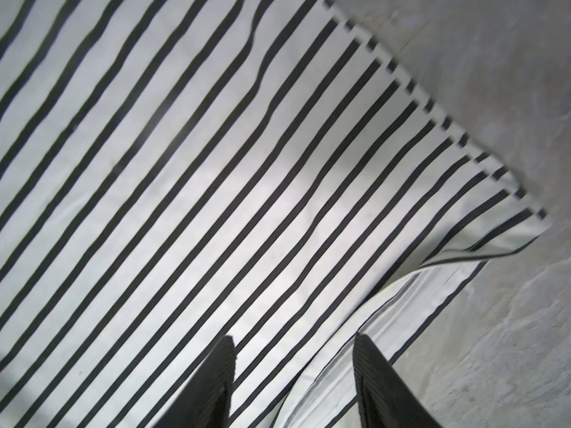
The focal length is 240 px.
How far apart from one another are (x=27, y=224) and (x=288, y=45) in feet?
0.695

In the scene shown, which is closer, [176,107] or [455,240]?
[176,107]

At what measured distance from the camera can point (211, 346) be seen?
7.67 inches

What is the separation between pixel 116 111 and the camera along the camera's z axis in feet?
0.529

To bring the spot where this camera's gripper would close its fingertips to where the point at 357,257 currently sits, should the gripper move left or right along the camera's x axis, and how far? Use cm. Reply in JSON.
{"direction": "right", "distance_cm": 5.4}

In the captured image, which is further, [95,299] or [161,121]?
[95,299]

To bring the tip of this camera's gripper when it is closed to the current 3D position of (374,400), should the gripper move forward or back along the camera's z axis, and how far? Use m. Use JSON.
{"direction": "back", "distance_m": 0.030}

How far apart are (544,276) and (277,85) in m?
0.260

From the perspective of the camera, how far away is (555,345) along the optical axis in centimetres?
20.9

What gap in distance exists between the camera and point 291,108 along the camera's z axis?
164 millimetres

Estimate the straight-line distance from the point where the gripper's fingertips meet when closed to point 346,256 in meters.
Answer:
0.103

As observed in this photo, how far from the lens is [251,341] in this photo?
19.5 centimetres

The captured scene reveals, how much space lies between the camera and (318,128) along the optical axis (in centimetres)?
16.8

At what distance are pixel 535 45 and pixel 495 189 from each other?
0.096 metres

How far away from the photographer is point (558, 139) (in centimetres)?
17.5

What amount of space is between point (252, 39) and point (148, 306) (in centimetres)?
19.3

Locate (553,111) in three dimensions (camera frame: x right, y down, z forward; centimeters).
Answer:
(19.9, -7.2, 17.1)

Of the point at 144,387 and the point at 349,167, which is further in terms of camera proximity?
the point at 144,387

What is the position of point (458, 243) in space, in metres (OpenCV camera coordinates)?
(0.137, 0.022, 0.187)

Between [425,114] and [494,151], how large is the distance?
0.061 m

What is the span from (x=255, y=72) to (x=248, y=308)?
160mm

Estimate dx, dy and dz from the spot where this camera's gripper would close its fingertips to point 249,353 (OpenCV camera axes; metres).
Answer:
(-0.031, 0.056, 0.103)

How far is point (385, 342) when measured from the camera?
200 mm

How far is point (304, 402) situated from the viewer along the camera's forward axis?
0.682ft

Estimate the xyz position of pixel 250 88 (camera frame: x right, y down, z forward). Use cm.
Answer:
(-2.3, -7.9, 16.1)
